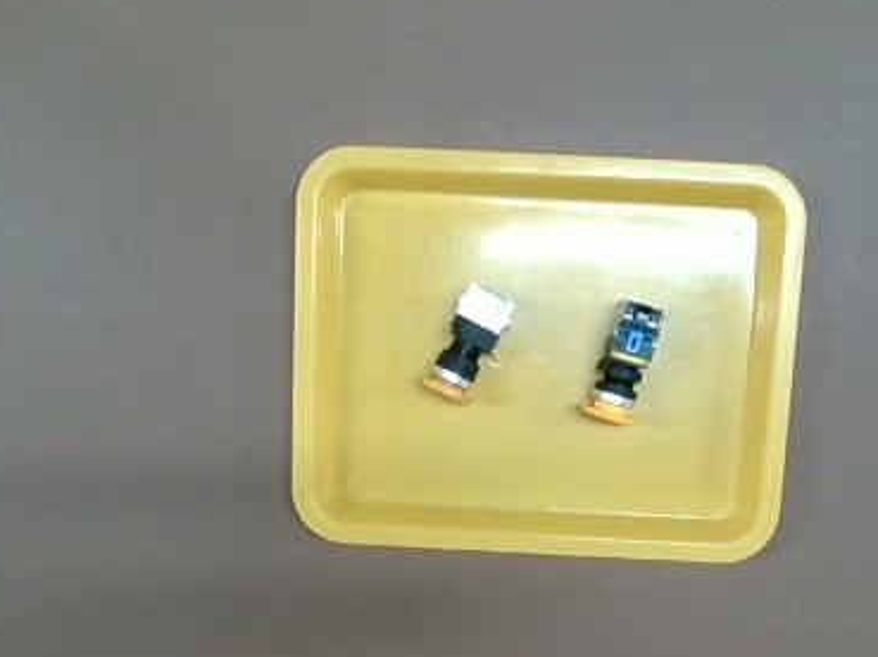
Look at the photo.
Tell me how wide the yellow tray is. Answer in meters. Roughly 0.335 m.
